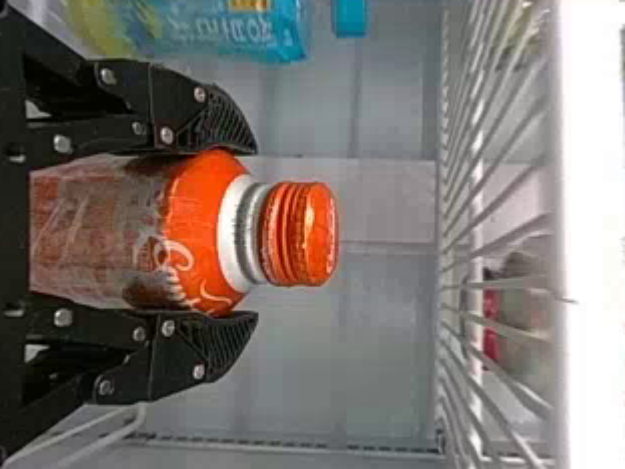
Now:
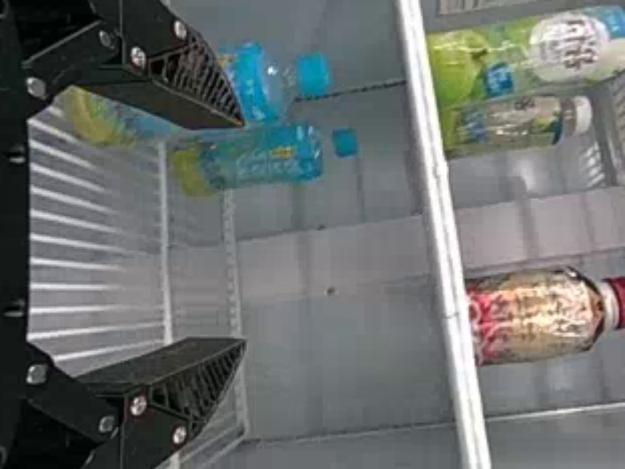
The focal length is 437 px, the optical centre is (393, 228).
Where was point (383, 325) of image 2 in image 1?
[356, 303]
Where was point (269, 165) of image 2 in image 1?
[225, 22]
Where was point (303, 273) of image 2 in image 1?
hidden
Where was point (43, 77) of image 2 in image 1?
on the gripper
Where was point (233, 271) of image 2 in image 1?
hidden
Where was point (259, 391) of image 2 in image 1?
hidden
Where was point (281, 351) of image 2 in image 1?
hidden
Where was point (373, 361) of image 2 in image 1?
[334, 349]
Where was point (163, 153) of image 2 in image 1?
out of view
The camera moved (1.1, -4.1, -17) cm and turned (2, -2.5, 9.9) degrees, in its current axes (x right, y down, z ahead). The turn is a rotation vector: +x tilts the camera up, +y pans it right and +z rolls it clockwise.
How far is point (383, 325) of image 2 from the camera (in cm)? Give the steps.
In image 1: (356, 303)
Lens distortion: small
Without the rotation = (356, 303) rotated by (-2, 2.5, -9.9) degrees = (390, 322)
Parallax in x = 390 - 383 = 7 px, too small to triangulate
Depth by eye: about 60.8 cm
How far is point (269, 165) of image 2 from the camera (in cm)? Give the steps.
In image 1: (225, 22)
Lens distortion: small
Without the rotation = (225, 22) rotated by (-2, 2.5, -9.9) degrees = (218, 73)
Parallax in y = 73 - 165 = -92 px
Pixels from centre = 73 - 228 = -155 px
Depth = (focal length * move down - pixels from centre * move ahead) / parallax = (437 * (-4.1) - (-155) * (-17)) / (-92) = (-1791.7 - 2635) / (-92) = -4426.7 / (-92) = 48.1 cm
